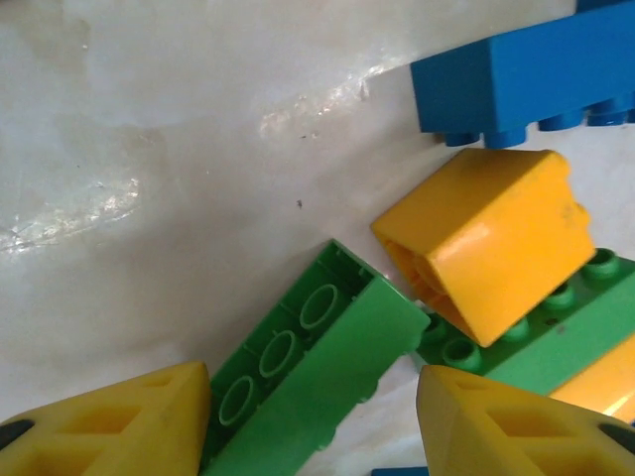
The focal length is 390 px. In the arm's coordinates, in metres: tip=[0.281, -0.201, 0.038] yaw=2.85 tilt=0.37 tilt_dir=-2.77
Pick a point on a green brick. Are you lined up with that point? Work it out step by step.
Green brick: at (298, 357)
Where the gripper would land: (314, 383)
Offset right in the image: about -0.005 m
Offset up in the image: about 0.011 m
Image right, in the arm's axes = (cos(yaw), sin(yaw)) = (cos(2.85), sin(2.85)) = (-0.958, 0.287)
Image up, in the arm's axes = (-sin(yaw), cos(yaw)) = (-0.287, -0.958)
Move = offset right * image right + offset up * image up = -0.005 * (-0.958, 0.287) + 0.011 * (-0.287, -0.958) = (0.002, -0.012) m
Target = tip + move = (0.281, -0.201) + (0.002, -0.012) = (0.283, -0.213) m
Distance to move = sqrt(0.002^2 + (-0.012)^2) = 0.012 m
Lined up (within 0.02 m)? 0.012 < 0.02, so yes
